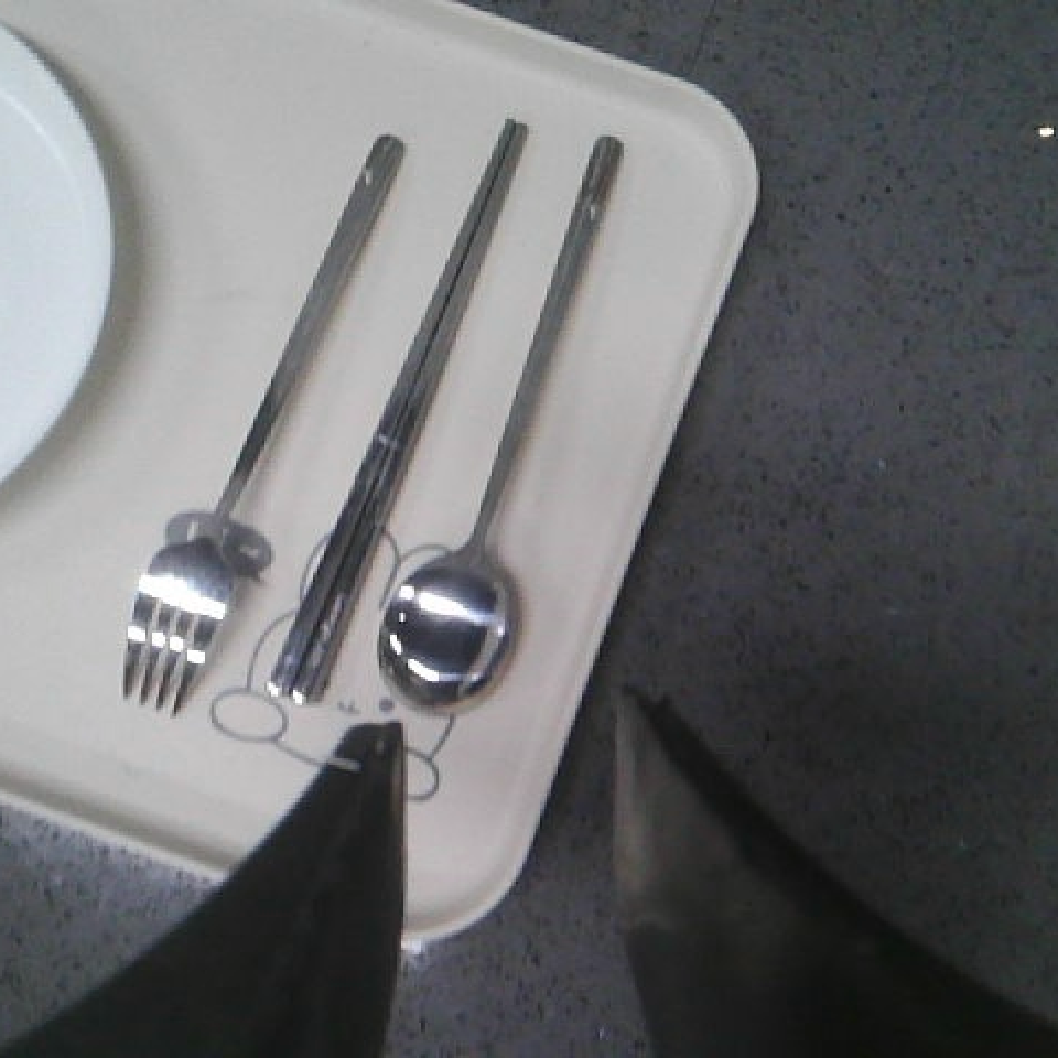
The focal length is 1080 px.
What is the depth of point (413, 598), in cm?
31.1
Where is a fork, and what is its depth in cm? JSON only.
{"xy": [184, 600], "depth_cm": 30.8}
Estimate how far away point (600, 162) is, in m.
0.336
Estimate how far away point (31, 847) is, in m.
0.302
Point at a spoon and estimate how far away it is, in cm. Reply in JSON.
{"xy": [452, 616], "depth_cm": 31.0}
